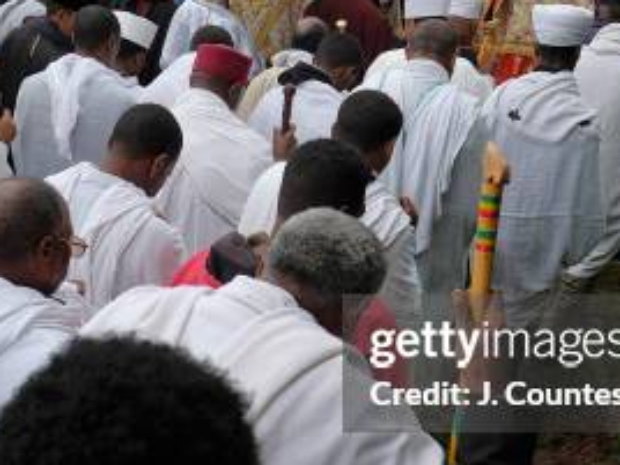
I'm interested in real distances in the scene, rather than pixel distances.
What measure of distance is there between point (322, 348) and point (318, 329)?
0.33 feet

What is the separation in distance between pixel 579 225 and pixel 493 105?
716mm

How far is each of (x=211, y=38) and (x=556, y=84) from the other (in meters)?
1.73

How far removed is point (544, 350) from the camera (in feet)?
20.3

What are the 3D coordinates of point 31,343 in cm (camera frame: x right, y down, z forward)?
(-73, 29, 332)

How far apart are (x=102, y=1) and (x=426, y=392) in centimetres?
633

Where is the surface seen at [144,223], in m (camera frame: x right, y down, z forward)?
(-0.59, -0.03, 4.56)

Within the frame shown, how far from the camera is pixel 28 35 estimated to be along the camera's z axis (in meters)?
7.98

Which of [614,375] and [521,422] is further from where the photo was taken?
[614,375]

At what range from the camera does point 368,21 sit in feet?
28.5

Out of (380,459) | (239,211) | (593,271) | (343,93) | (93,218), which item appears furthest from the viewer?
(593,271)

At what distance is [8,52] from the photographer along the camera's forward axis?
806cm

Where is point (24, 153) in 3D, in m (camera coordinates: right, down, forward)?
(-1.53, -0.42, 6.76)

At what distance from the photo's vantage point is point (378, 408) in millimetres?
2578

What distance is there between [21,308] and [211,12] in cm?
491

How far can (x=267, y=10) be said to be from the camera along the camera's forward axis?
357 inches

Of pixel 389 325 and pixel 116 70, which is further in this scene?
pixel 116 70

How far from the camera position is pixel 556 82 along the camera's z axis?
20.8 ft

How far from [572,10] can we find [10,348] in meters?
4.03

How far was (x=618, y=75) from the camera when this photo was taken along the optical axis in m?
8.13

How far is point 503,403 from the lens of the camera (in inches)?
134

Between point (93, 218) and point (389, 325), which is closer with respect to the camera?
point (389, 325)

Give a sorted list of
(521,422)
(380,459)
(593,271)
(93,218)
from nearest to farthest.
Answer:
(380,459) → (521,422) → (93,218) → (593,271)
